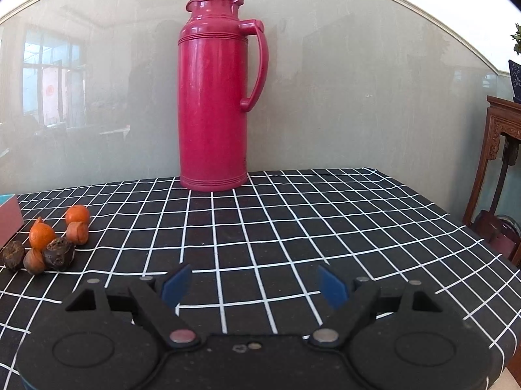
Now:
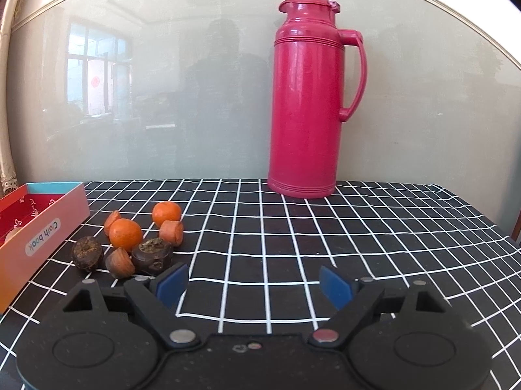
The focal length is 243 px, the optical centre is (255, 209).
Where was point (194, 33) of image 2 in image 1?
[112, 42]
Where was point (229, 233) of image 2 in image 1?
[128, 230]
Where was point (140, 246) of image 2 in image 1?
[47, 246]
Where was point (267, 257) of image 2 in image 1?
[153, 250]
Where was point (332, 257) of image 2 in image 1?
[217, 246]
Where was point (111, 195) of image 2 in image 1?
[43, 204]
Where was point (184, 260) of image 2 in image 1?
[86, 256]
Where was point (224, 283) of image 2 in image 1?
[109, 274]
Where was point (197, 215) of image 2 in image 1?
[107, 216]
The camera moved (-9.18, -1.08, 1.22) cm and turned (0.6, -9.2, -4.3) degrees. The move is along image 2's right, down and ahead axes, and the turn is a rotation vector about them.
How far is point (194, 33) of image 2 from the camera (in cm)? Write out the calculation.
Match in image 1: (112, 42)
Lens distortion: too large to triangulate
Depth by eye ~ 39.8 cm
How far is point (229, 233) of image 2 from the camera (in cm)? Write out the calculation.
Match in image 1: (128, 230)
Lens distortion: too large to triangulate
Depth by eye ~ 31.2 cm
